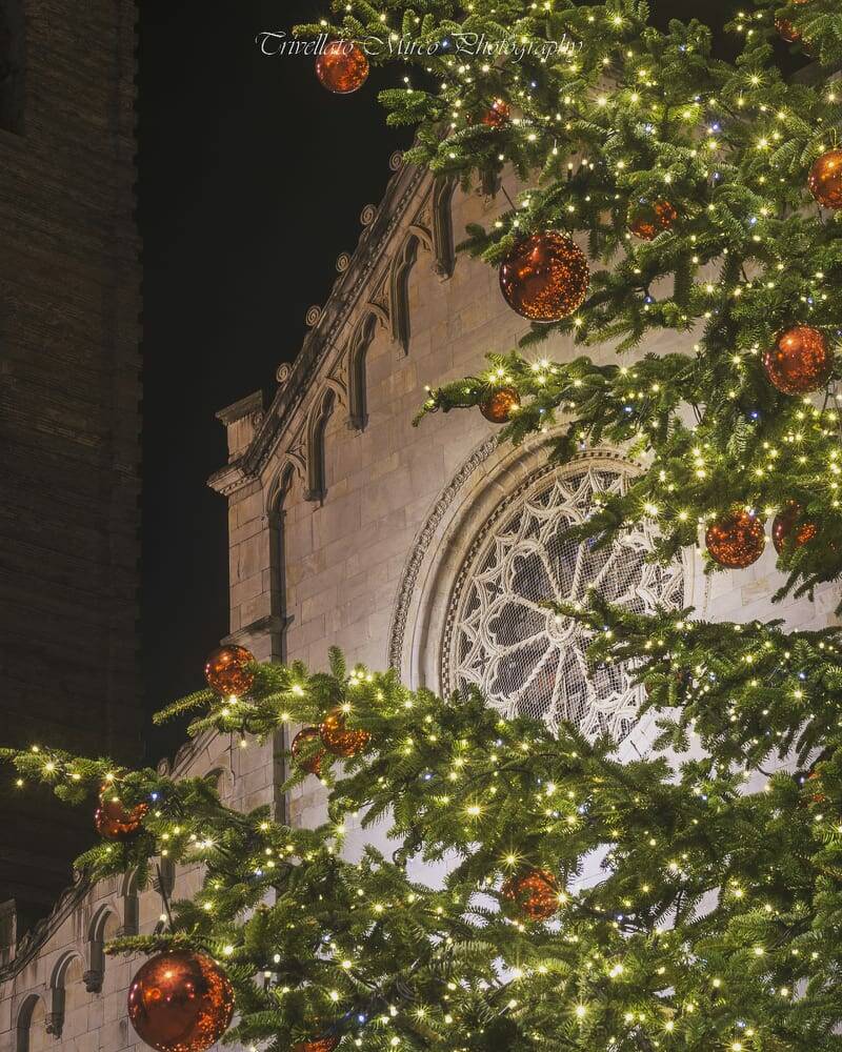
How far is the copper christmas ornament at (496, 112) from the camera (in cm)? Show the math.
Edges: (496, 100), (496, 128)
Physical size ≈ 11.5 cm
Apparent size = 128 - 100 = 28 px
Focal length ≈ 3340 px
Depth = focal length × physical size / apparent size = 3340 × 11.5 / 28 = 1371.8 cm
